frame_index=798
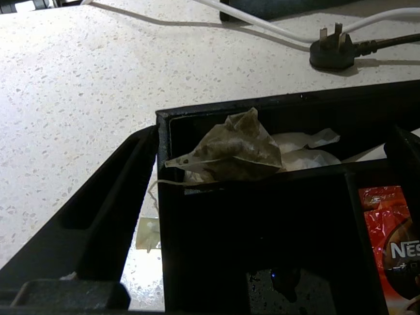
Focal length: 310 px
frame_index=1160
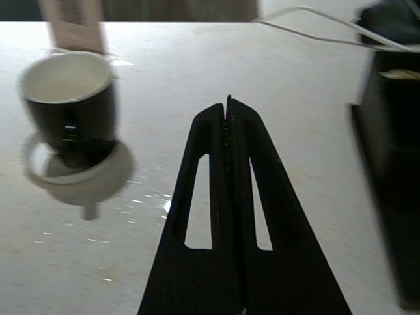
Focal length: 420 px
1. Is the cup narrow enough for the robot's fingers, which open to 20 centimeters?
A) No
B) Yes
B) Yes
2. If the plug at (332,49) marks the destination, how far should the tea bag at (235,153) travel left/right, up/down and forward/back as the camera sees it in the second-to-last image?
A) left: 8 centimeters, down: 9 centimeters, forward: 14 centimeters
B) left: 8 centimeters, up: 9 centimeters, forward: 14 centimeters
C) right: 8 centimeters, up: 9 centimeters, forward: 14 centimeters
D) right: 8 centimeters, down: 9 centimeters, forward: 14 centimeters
C) right: 8 centimeters, up: 9 centimeters, forward: 14 centimeters
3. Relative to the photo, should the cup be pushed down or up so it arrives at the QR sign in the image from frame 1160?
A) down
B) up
B) up
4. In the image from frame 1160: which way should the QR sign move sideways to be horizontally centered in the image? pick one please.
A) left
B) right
B) right
